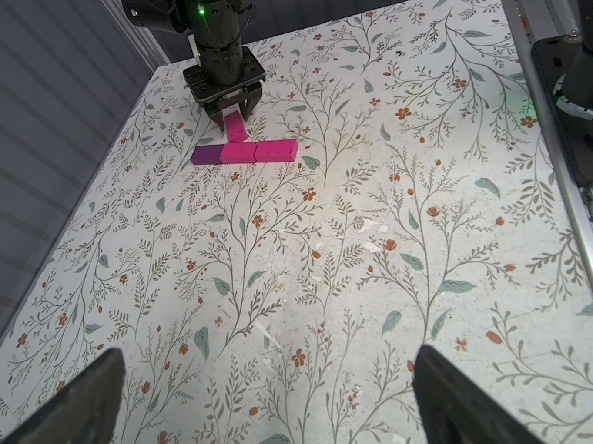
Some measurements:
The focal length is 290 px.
### If the camera image were mistakenly flipped horizontally, would the purple block at [207, 154] appear to the right or left of the gripper?
A. left B. right
B.

### Which side of the purple block at [207, 154] do I put my fingers on to slide it farther from the gripper, right or left, in the camera view?
A. left B. right
B.

